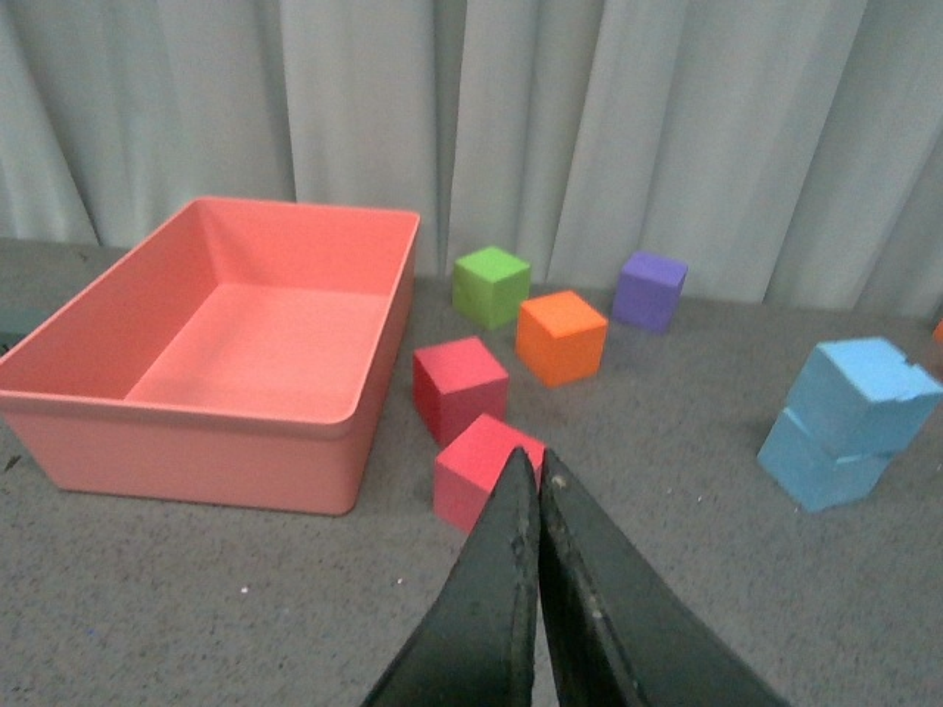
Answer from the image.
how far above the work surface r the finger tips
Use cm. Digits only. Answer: 26.8
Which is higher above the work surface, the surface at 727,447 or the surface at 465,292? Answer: surface at 465,292
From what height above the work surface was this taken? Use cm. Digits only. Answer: 34.2
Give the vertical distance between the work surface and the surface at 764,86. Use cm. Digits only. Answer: 24.1
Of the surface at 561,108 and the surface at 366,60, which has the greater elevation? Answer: surface at 366,60
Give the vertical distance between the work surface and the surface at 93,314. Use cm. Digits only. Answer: 8.7
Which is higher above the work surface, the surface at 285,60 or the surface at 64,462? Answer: surface at 285,60
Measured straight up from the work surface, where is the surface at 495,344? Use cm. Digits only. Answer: 0.0
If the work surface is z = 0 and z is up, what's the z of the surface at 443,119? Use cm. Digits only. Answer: 17.9
